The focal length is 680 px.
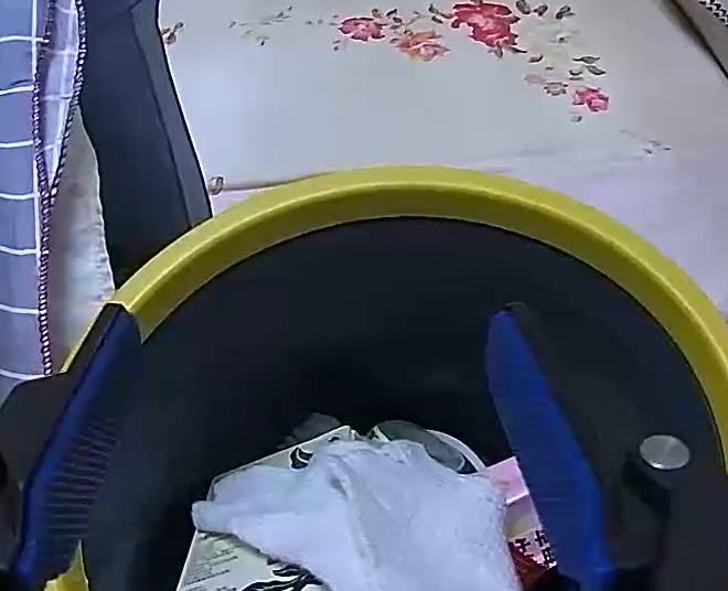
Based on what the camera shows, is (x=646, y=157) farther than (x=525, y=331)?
Yes

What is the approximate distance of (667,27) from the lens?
3.413ft

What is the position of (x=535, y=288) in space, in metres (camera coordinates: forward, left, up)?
(0.259, -0.066, 0.001)

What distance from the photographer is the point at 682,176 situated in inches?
33.58

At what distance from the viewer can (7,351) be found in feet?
0.720

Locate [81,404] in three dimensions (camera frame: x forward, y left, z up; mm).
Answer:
(90, 39, -17)

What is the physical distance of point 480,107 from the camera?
0.944 m

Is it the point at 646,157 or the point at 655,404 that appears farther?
the point at 646,157

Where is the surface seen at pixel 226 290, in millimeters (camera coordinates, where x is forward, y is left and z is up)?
(250, 51, 1)

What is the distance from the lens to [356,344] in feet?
0.983

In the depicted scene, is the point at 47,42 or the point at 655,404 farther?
the point at 47,42

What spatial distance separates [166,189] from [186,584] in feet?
1.176

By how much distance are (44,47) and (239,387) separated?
0.182 m

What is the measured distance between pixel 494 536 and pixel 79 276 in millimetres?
196

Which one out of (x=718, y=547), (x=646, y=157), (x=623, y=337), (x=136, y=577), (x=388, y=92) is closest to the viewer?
(x=718, y=547)

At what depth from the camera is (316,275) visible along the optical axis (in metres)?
0.266

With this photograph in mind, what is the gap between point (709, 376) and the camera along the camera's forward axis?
0.683 feet

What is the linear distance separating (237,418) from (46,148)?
0.476 ft

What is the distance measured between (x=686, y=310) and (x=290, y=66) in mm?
909

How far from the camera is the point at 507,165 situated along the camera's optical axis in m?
0.881

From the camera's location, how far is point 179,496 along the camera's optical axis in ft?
0.874

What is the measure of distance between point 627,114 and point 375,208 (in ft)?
2.654

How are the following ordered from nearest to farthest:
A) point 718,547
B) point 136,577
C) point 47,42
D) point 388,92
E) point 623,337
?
point 718,547 < point 136,577 < point 623,337 < point 47,42 < point 388,92
